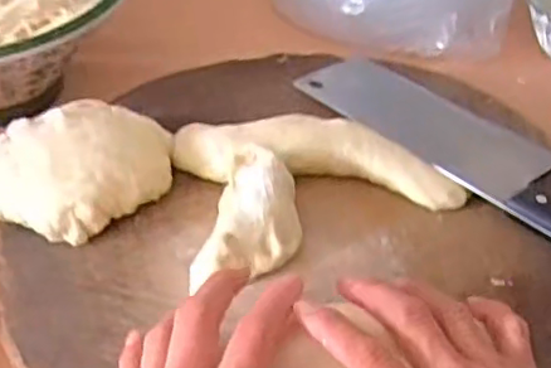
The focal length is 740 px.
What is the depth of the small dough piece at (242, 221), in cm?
42.0
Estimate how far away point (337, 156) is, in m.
0.45
